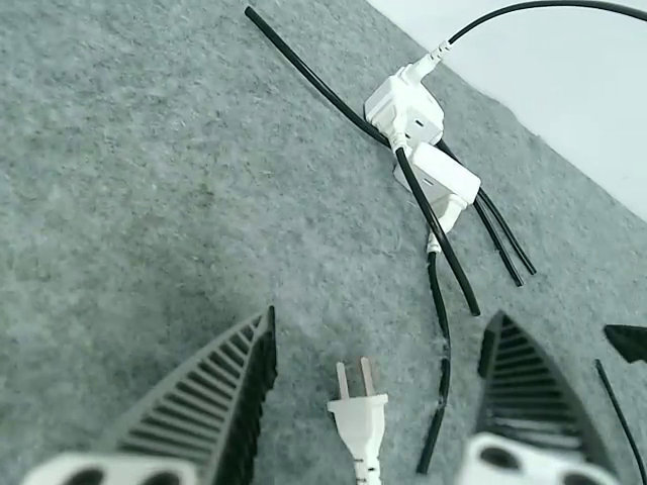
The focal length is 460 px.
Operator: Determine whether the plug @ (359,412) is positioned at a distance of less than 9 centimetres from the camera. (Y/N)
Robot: N
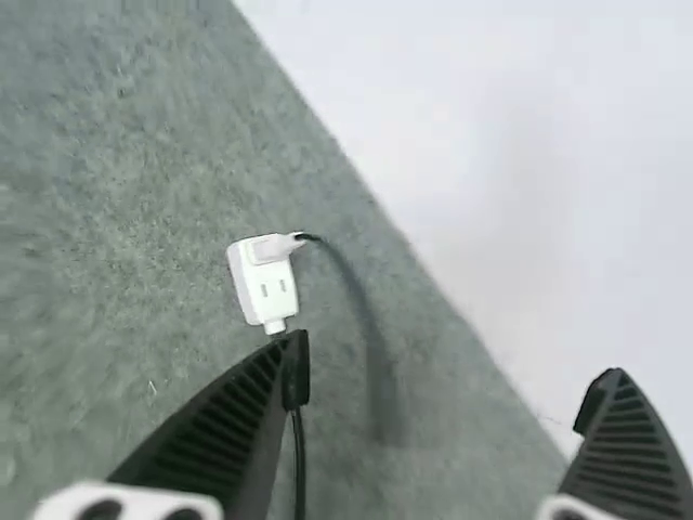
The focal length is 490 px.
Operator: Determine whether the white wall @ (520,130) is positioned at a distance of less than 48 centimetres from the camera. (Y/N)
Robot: Y
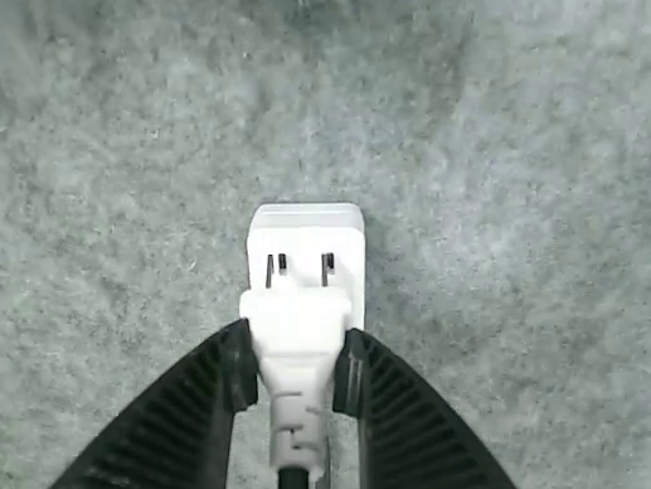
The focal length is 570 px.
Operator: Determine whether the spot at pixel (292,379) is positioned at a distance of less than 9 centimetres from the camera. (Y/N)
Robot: N
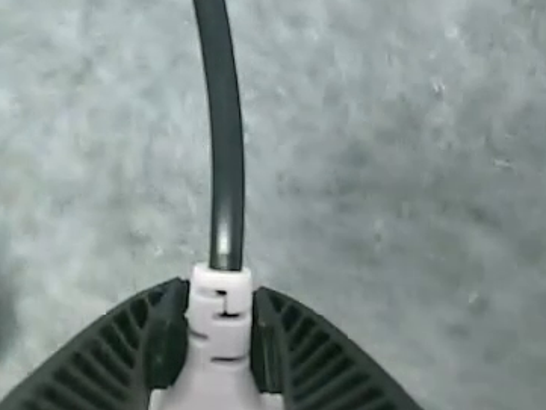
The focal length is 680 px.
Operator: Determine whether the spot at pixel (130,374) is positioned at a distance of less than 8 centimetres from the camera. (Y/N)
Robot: N
